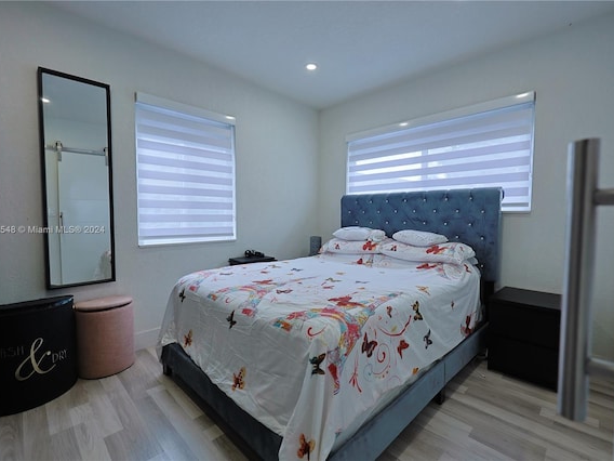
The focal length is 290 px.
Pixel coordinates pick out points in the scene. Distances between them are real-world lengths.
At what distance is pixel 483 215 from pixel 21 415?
3.60 metres

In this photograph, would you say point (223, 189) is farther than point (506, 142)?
Yes

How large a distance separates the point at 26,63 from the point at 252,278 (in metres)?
2.17

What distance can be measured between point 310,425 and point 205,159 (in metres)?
2.70

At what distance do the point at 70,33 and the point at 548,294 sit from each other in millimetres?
4219

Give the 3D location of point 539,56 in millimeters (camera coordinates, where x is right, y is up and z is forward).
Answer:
(1939, 1443, 2405)

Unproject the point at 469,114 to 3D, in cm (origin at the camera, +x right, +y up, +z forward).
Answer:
(155, 110, 276)

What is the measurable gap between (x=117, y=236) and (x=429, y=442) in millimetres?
2653

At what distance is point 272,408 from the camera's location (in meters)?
1.25

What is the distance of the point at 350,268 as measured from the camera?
8.35 ft

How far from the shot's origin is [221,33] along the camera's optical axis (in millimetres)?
2442

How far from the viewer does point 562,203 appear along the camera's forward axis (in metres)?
2.30

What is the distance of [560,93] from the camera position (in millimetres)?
2319

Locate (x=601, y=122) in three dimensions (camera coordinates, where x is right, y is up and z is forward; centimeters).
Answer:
(222, 81, 217)

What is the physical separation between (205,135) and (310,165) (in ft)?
4.91

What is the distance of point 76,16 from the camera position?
2264 millimetres

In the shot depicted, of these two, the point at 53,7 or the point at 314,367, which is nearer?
the point at 314,367

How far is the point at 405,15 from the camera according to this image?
7.19 feet

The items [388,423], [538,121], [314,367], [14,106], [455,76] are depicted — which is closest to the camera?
[314,367]

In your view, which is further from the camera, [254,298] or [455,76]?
[455,76]

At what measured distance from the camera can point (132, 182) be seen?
2.57 m

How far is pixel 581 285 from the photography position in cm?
38

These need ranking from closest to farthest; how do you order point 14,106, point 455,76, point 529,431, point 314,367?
1. point 314,367
2. point 529,431
3. point 14,106
4. point 455,76
